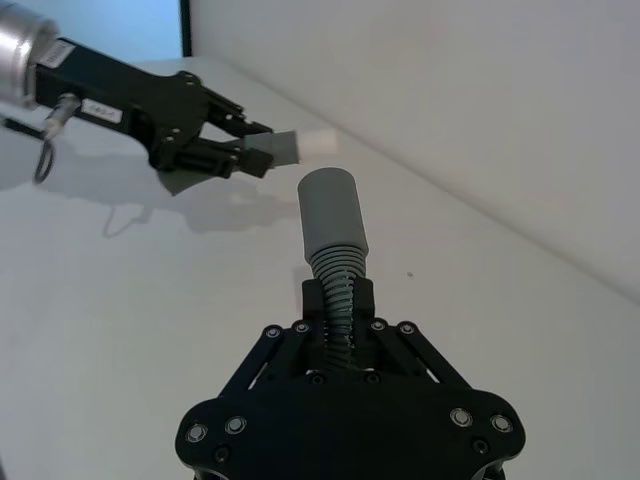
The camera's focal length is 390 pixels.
Estimate the distance between the camera and the spot at (240,253). (in m) Leave out the unit. -> 0.343
How far is the spot at (167,319) from where the picture was taken? (in m) Leave out the unit. -> 0.285
Depth of the spot at (592,81) from the viewer? (in m) Leave out the unit. -> 0.306
Which one's nearer, the spot at (372,188) or the spot at (563,128)? -> spot at (563,128)
Could you check if the spot at (515,134) is closer to the camera than 0.81 meters? (yes/no) -> yes
Estimate depth: the spot at (506,377). (in m) Leave out the unit. -> 0.283
Distance between the spot at (515,134) and the spot at (372,188) please
(in m) Leave out the unit. -> 0.148
